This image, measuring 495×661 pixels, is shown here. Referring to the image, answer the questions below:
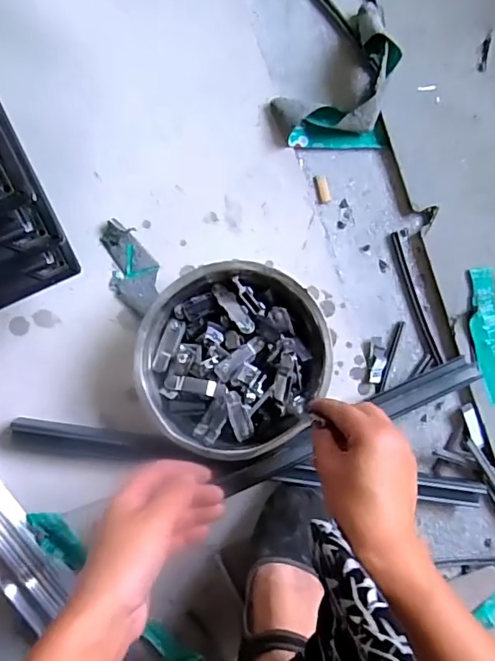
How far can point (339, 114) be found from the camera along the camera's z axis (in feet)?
1.753

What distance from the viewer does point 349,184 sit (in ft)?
1.827

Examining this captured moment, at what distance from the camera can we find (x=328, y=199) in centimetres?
55.3

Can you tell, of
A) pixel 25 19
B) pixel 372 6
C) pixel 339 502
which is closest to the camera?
pixel 339 502

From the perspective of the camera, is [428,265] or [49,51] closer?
[49,51]

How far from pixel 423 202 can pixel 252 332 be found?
23.8 cm

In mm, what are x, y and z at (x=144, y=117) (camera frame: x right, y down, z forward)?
(-103, -214, 521)

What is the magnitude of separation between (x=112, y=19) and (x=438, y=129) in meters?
0.354

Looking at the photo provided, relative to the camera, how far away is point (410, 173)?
55.2cm

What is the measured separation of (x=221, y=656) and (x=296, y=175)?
0.509 metres

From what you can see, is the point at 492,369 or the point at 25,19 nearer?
the point at 25,19

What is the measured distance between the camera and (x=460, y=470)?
57.6 cm

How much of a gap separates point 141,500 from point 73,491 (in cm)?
18.6

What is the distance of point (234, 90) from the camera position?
53.4 centimetres

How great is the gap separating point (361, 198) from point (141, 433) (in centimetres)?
33.9

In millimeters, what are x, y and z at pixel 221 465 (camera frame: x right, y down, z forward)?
(-25, 130, 496)

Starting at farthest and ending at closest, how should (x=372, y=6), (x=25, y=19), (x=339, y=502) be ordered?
(x=372, y=6)
(x=25, y=19)
(x=339, y=502)

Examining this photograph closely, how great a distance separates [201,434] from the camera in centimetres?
48.7

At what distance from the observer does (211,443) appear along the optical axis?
1.593 ft

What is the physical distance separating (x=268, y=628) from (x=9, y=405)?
1.064ft

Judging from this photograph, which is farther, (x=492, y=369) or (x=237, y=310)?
(x=492, y=369)

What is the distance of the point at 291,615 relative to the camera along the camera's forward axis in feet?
1.551

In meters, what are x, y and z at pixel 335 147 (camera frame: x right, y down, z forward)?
(0.094, -0.195, 0.553)
